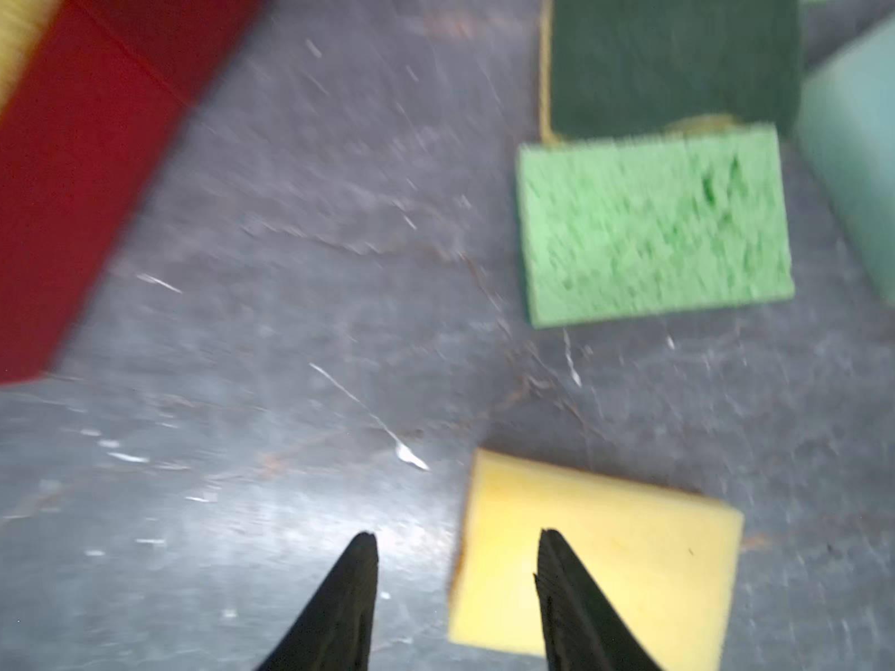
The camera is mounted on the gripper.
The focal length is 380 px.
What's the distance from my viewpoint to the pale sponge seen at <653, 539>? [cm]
It's roughly 15.5 cm from the lens.

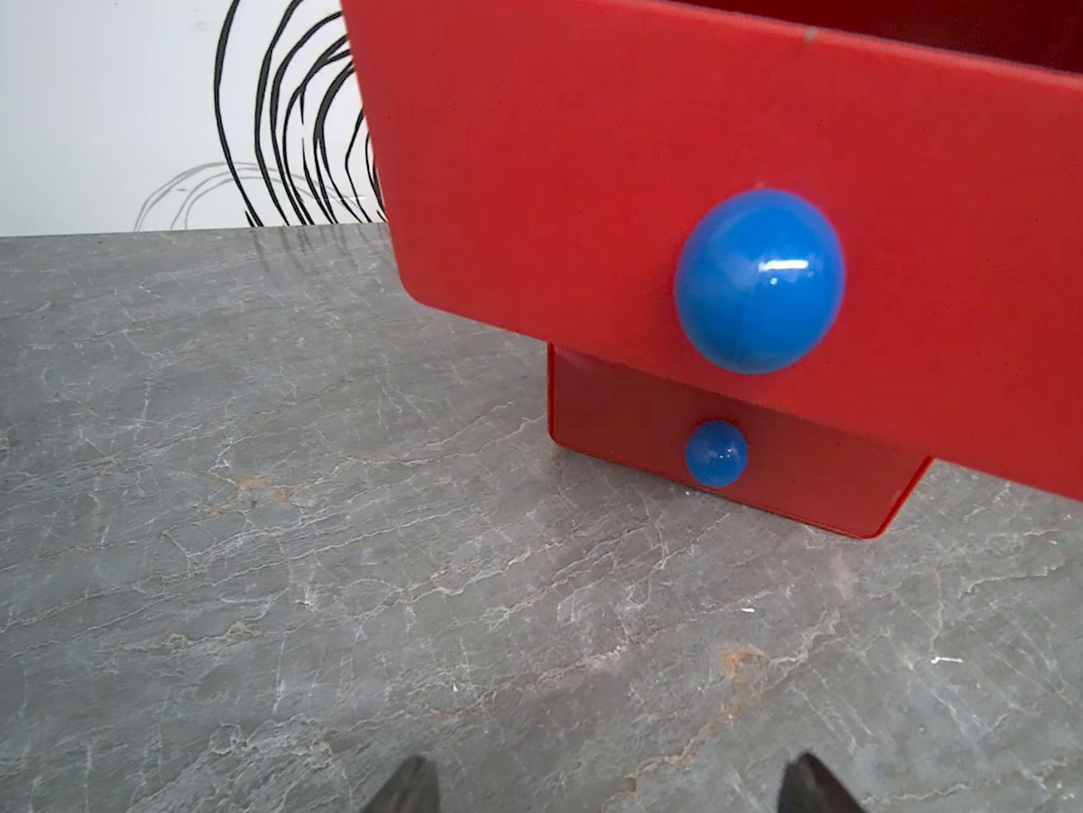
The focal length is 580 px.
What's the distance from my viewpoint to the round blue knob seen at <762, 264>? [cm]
It's roughly 9.6 cm from the lens.

